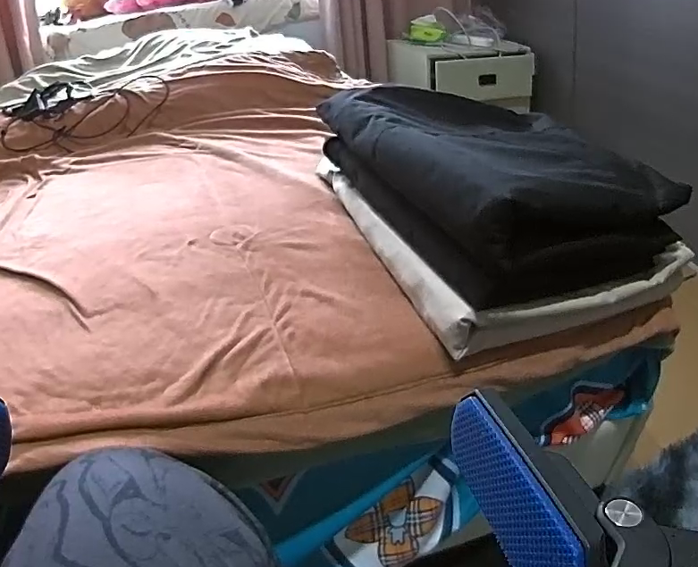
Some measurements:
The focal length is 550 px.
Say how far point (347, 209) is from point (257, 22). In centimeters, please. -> 156.2cm
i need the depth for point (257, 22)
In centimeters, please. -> 191.0cm
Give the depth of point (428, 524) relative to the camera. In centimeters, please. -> 53.9cm
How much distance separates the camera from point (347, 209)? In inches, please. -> 26.6in
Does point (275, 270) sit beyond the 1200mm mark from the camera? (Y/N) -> N
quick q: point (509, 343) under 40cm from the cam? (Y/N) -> N
